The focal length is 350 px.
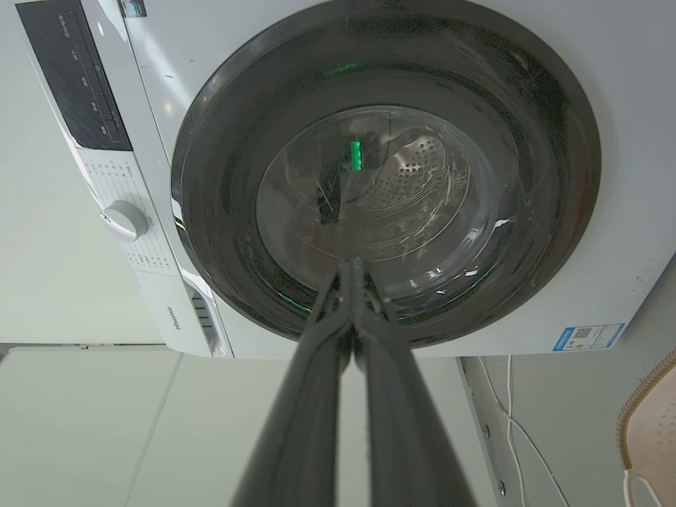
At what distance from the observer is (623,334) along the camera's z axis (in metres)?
0.64

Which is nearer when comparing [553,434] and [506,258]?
[506,258]

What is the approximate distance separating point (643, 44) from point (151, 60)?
0.53 metres

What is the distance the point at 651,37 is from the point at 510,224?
24.5 cm

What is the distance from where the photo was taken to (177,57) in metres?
0.35

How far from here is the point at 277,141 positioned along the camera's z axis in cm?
36.5

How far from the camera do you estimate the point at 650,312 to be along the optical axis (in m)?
0.58

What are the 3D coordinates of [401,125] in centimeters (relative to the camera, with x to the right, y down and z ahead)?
(7.4, -15.1, 40.4)

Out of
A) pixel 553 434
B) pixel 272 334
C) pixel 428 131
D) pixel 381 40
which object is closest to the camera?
pixel 381 40

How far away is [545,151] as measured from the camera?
0.35 metres

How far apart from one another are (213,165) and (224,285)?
18.0cm

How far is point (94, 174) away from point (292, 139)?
0.28m

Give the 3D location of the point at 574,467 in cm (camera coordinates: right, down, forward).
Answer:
(56.3, 51.2, 79.3)

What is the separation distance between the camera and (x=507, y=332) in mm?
587

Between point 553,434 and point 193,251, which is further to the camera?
point 553,434

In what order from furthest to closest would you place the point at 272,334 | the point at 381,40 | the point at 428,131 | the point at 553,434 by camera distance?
1. the point at 553,434
2. the point at 272,334
3. the point at 428,131
4. the point at 381,40

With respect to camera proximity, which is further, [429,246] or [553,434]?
[553,434]

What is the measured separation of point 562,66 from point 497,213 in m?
0.17

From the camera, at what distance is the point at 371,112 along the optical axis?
0.39m

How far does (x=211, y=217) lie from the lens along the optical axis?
16.49 inches

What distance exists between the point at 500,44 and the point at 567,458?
0.96m

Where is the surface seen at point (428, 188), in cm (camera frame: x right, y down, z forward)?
(12.1, -8.9, 46.7)

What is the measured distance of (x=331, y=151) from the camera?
41.7cm
